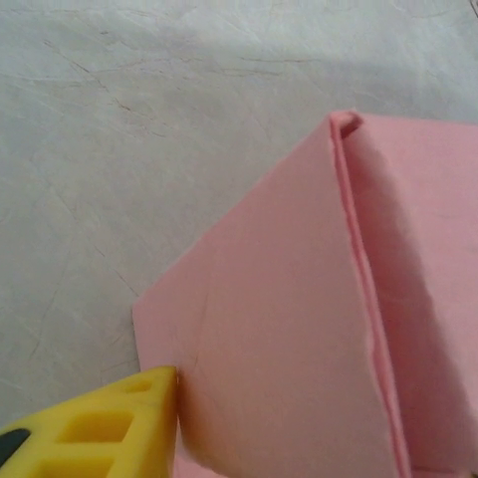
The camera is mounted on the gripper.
1. You're looking through the wrist camera. How would you move to aim straight at the pink card near (374,274)? (in cm)
right: 2.0 cm; up: 4.5 cm
2. camera to the pink card near (374,274) distance pls
(in cm)
5.3 cm
